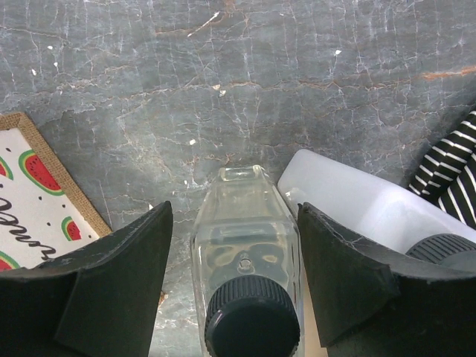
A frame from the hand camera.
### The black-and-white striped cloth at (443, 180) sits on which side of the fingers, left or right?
Right.

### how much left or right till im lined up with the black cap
Right: 0.6 centimeters.

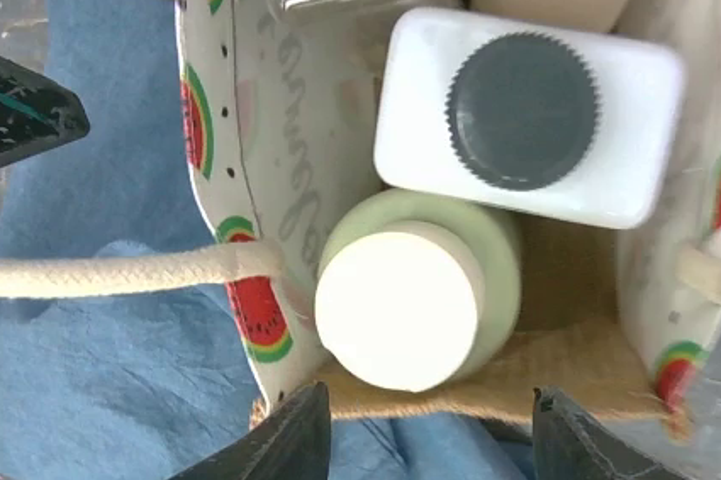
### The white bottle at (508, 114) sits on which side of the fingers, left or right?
Right.

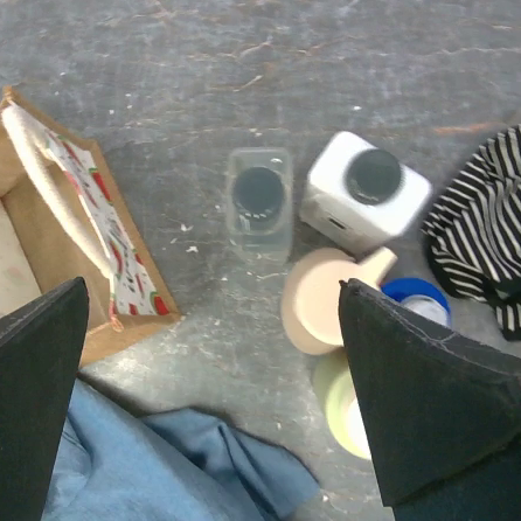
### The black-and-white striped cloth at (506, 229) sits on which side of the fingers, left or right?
Right.

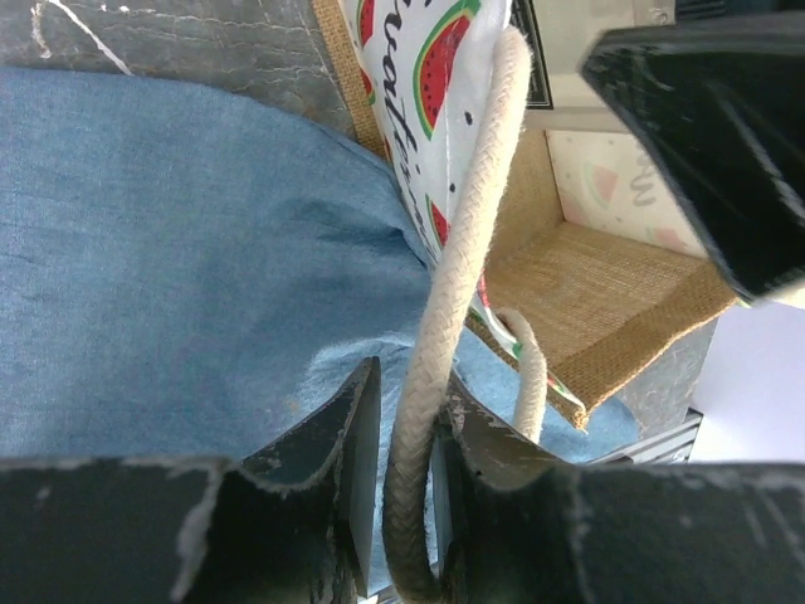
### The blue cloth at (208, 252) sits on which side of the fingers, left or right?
Left.

